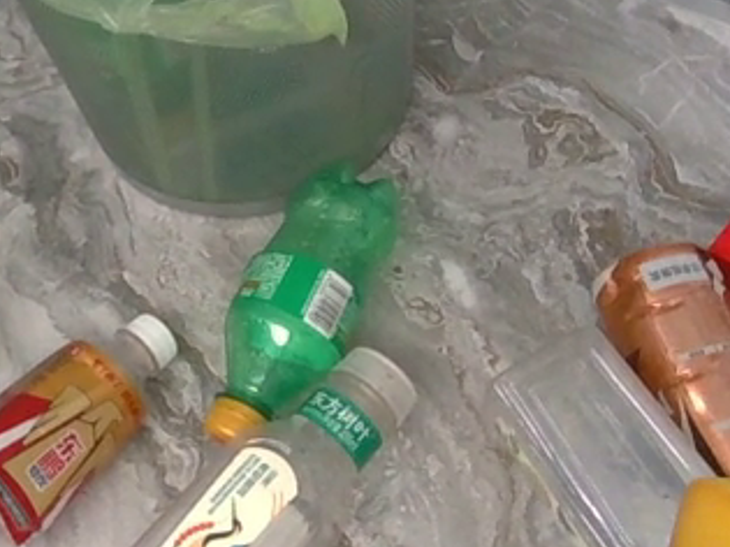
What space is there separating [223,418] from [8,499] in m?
0.104

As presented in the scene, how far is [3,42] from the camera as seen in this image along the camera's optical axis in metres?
0.646

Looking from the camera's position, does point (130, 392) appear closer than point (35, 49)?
Yes

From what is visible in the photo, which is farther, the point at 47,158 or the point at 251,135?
the point at 47,158

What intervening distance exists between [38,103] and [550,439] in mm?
415

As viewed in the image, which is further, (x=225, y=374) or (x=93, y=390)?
(x=225, y=374)

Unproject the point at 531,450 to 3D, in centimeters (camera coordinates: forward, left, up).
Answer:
(40.3, -6.8, -7.3)

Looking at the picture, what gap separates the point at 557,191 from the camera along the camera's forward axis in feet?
1.775

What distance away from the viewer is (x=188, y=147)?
1.590 feet

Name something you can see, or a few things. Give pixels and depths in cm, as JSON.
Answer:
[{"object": "green bottle", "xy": [302, 293], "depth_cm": 44.5}]

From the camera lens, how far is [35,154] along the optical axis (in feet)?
1.913

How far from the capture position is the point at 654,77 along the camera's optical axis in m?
0.581

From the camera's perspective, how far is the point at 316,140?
494 mm

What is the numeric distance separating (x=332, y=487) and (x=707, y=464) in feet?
0.517

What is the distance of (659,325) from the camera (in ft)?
1.400

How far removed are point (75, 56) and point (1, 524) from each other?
231 mm

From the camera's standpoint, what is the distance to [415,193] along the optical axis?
0.546 meters

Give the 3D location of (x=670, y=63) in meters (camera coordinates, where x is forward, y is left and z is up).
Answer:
(0.585, -0.187, 0.131)
